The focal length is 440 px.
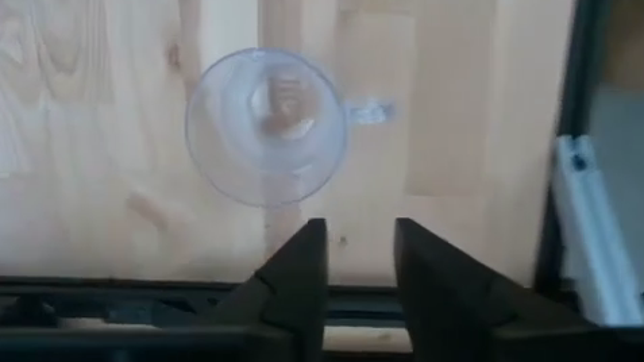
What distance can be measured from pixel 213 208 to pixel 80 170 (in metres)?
0.09

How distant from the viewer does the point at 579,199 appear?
0.836ft

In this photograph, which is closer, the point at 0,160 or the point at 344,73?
the point at 344,73

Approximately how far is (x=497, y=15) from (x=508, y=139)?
0.08 metres

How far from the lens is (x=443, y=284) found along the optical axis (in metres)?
0.07

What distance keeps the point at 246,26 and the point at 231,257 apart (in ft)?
0.51

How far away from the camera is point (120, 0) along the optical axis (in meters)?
0.26

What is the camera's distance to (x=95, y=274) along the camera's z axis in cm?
31.5

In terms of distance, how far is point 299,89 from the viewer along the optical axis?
272 millimetres

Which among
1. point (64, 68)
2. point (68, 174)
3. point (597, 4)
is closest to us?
point (597, 4)

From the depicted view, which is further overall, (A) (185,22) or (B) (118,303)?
(B) (118,303)

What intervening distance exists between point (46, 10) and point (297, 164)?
18.0 cm

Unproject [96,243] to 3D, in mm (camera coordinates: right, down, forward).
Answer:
(-158, 44, 307)

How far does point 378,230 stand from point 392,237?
11 millimetres

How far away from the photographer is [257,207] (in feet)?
0.97

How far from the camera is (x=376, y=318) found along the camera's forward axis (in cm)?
30.3

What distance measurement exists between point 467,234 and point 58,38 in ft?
0.96

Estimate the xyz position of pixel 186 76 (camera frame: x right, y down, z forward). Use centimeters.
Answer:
(-8.4, -6.5, 27.0)

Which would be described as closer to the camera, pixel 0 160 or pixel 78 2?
pixel 78 2

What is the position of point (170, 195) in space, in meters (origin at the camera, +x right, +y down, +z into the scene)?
(-0.102, 0.009, 0.295)

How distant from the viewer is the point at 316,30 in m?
0.26

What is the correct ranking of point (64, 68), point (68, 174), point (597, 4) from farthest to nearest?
point (68, 174) → point (64, 68) → point (597, 4)

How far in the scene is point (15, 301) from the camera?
289 millimetres
